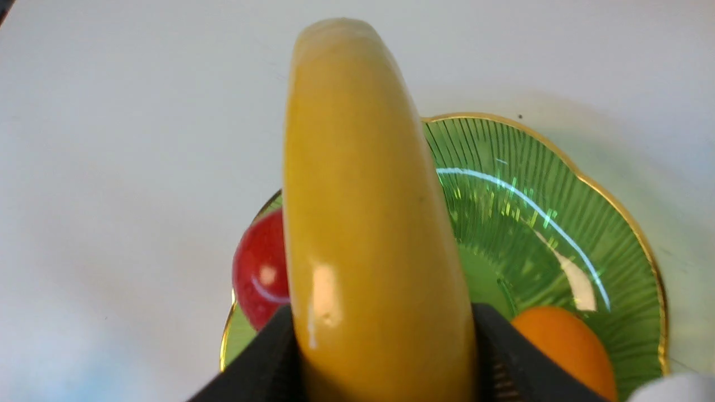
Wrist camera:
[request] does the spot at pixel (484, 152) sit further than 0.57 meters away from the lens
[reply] No.
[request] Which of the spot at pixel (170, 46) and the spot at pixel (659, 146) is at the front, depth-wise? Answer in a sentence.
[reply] The spot at pixel (659, 146) is nearer.
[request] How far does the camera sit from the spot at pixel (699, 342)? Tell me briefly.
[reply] Close to 0.240 meters.
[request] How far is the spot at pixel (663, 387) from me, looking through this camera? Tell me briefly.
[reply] 0.181 meters from the camera.
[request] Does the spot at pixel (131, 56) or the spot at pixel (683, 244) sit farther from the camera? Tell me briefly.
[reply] The spot at pixel (131, 56).
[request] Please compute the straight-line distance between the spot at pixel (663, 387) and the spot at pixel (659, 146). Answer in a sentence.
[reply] The distance is about 0.145 meters.
